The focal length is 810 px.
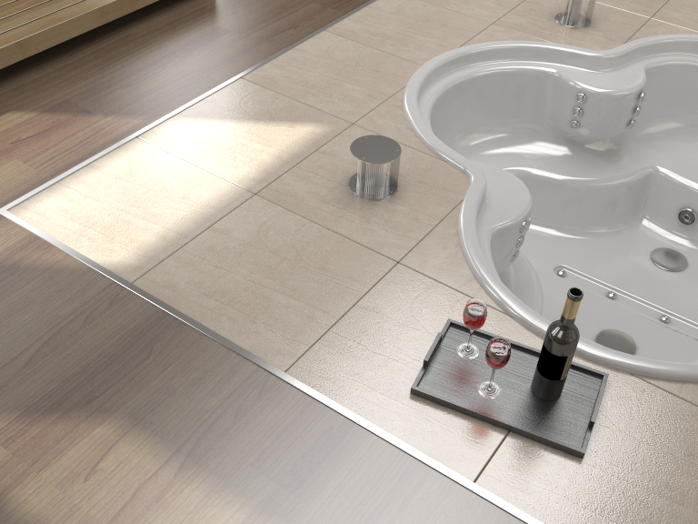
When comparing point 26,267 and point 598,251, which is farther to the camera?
point 598,251

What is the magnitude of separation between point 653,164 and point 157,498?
8.22 ft

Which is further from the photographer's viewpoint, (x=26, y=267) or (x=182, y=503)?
(x=26, y=267)

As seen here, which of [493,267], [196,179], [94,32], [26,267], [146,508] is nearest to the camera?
[146,508]

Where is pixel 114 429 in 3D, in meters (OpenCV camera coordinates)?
(-0.50, 0.36, 1.73)

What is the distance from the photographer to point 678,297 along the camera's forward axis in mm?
3057

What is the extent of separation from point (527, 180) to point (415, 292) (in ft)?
4.43

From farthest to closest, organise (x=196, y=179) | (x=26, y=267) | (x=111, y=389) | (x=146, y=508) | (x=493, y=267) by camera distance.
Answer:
1. (x=196, y=179)
2. (x=493, y=267)
3. (x=26, y=267)
4. (x=111, y=389)
5. (x=146, y=508)

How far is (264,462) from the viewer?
1.68 m

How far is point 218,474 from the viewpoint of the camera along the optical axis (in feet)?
5.42

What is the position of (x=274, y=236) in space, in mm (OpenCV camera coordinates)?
(-207, -72, 2237)

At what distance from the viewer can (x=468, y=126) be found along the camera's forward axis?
10.7ft

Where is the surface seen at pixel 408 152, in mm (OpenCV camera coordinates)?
(191, -350, 2578)

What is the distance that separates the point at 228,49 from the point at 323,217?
108cm

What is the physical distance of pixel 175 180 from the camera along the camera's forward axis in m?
2.42

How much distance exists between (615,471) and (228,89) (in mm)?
1835

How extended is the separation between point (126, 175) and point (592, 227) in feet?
6.21

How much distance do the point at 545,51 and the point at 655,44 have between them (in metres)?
0.47

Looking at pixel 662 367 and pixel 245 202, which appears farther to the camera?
pixel 245 202

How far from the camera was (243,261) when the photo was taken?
2.15 m

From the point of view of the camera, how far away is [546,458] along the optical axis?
1.71 meters

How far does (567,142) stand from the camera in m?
3.29

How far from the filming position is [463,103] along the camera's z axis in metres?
3.15
